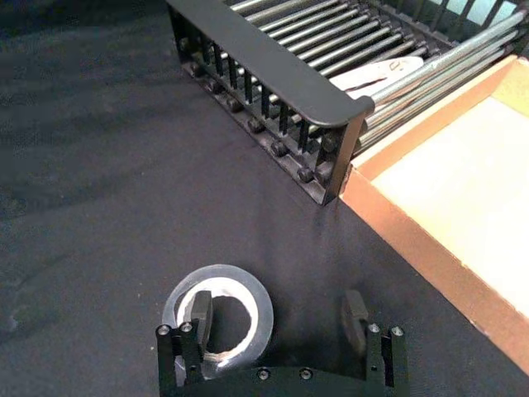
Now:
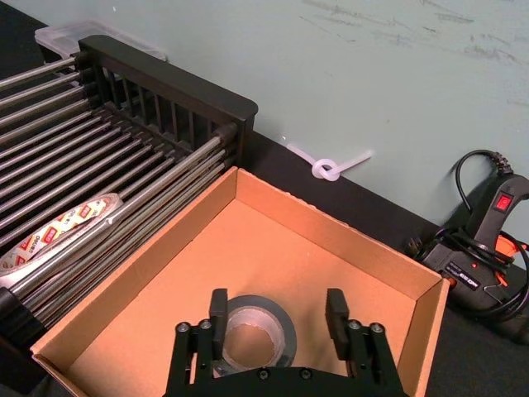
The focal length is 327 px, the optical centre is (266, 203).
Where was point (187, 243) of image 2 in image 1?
[444, 126]
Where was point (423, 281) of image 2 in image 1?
out of view
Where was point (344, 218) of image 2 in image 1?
out of view
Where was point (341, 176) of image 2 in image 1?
out of view
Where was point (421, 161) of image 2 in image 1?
out of view
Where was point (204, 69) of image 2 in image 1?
out of view
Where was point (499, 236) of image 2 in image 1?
out of view
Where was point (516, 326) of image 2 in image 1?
out of view
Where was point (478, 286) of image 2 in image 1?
out of view
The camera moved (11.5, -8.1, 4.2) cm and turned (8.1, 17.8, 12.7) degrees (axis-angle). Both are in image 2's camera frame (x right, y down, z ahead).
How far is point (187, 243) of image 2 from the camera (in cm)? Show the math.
In image 1: (444, 126)
Lens distortion: small
Without the rotation = (444, 126) rotated by (-8.1, -17.8, -12.7) degrees = (313, 157)
Parallax in x = 313 - 187 = 126 px
Pixels from centre = 313 - 266 = 47 px
Depth = (focal length * move right - pixels from centre * move ahead) / parallax = (327 * 11.5 - 47 * 4.2) / 126 = (3760.5 - 197.4) / 126 = 3563.1 / 126 = 28.3 cm
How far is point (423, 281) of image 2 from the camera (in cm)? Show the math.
In image 1: out of view, so can't triangulate
Depth by eye: about 25.1 cm
